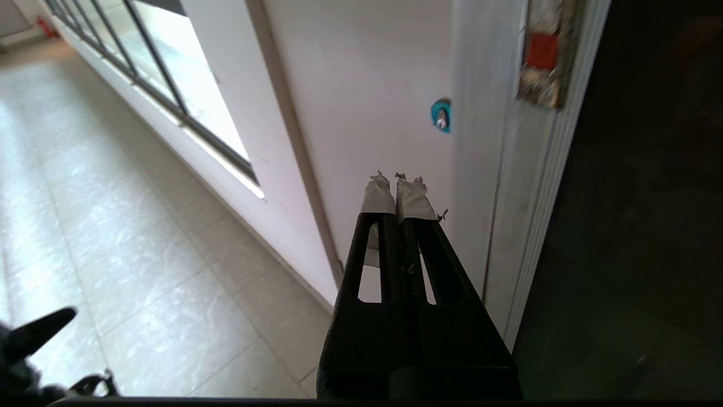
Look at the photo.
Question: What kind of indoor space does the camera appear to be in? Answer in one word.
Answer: Hallway

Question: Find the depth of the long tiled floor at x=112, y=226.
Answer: 2.39 meters

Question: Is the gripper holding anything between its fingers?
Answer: No, the black fingers are closed together and don't appear to be holding anything.

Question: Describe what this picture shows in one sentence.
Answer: A black gripper with worn, light-coloured tape on its fingertips points toward a pale wall beside a dark panel, with a tiled floor and windows stretching away on the left.

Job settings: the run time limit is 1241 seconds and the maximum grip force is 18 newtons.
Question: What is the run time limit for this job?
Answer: The run time limit is 1241 seconds.

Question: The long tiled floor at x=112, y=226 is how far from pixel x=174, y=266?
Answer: 0.70 meters

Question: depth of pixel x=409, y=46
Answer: 0.48 meters

